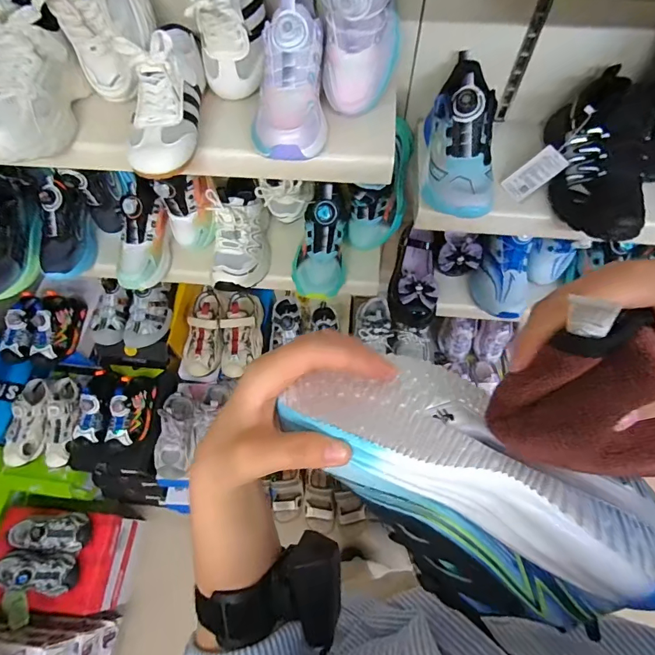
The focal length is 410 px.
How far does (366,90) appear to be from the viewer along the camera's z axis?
0.524 meters

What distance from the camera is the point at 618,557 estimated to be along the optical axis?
189 millimetres

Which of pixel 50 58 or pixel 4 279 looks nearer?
pixel 50 58

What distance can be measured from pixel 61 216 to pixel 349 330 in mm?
703

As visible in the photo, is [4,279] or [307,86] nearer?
[307,86]

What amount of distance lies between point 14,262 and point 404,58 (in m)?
0.750

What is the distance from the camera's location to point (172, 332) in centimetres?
104.0

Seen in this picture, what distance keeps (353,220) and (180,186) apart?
30.8cm

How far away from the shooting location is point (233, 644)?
269mm

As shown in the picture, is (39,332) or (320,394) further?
(39,332)

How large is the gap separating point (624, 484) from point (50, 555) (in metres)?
1.181

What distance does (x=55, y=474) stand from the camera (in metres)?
1.023

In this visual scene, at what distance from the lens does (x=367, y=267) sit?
776 mm

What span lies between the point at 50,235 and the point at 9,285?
114mm

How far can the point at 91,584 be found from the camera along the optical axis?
39.51 inches

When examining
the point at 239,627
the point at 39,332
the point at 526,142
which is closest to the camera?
the point at 239,627

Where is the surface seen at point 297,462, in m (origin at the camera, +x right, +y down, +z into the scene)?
(-0.015, 0.067, 0.203)

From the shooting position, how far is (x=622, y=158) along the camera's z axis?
0.519 metres

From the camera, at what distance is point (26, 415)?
1001 millimetres

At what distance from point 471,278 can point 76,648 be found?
1.182 m

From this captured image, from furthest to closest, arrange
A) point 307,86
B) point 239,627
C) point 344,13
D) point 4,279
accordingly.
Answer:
point 4,279, point 307,86, point 344,13, point 239,627

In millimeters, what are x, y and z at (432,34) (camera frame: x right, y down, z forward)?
(147, -411, 576)

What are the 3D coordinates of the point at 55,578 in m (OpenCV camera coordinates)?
(-0.621, 0.573, 0.941)
